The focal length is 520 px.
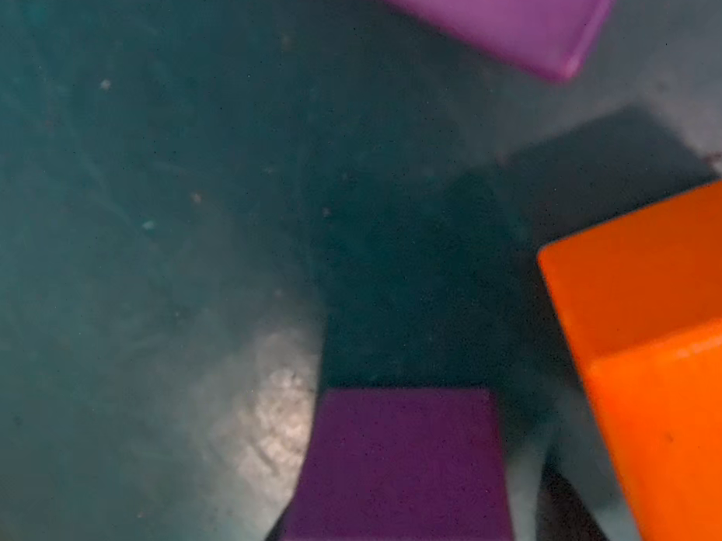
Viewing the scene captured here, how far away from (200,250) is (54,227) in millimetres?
23

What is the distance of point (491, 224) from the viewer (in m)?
0.077

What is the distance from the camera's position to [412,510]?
68mm

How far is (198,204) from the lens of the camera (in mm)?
83

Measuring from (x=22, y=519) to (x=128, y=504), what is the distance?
2.2cm

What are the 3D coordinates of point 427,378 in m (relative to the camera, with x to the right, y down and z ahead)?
(0.012, 0.016, 0.089)

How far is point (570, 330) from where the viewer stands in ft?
0.194

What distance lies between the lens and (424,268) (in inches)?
3.21

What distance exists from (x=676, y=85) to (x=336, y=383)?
6.8 cm

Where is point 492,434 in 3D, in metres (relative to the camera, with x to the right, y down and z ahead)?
(0.020, 0.022, 0.078)

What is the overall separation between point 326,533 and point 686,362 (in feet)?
0.146

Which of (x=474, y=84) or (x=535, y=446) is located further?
(x=535, y=446)

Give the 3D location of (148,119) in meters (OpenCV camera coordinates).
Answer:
(-0.030, -0.021, 0.079)

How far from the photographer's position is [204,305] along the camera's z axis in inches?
3.51

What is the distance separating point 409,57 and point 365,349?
4.4 cm

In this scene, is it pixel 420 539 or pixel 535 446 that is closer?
pixel 420 539

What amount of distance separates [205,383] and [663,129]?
0.082 meters

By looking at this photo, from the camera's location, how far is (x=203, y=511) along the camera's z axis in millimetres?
106

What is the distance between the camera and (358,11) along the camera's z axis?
0.226ft

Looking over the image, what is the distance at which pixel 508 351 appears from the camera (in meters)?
0.085
